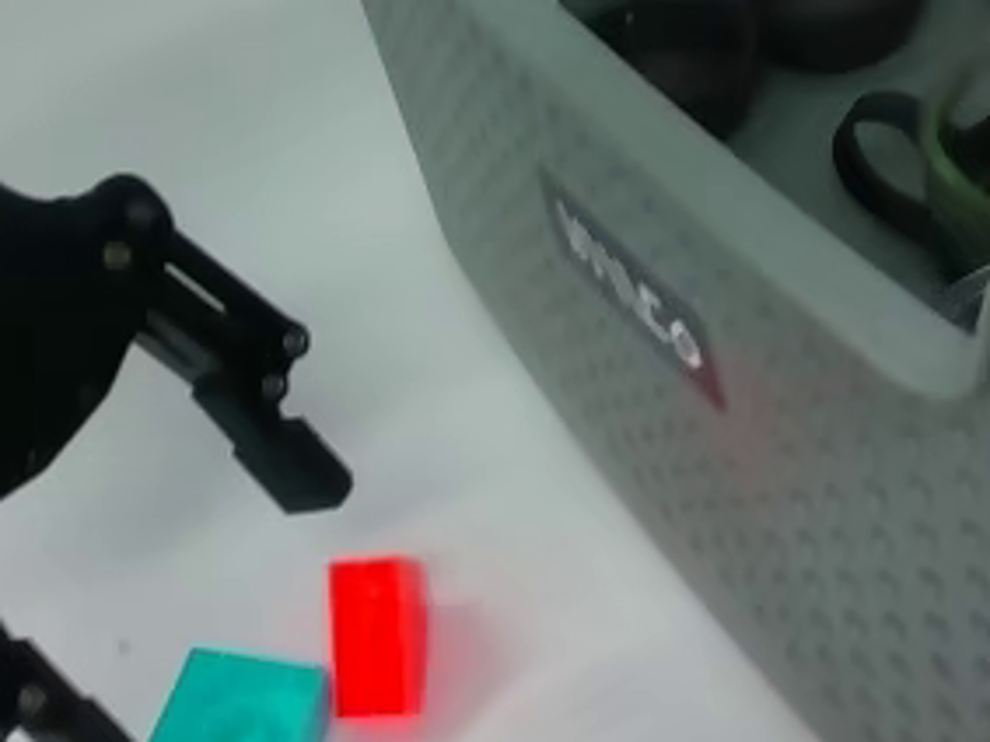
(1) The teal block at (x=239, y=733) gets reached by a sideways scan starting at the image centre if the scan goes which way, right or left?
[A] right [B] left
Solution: [B] left
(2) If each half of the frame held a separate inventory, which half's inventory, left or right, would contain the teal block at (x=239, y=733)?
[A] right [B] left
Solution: [B] left
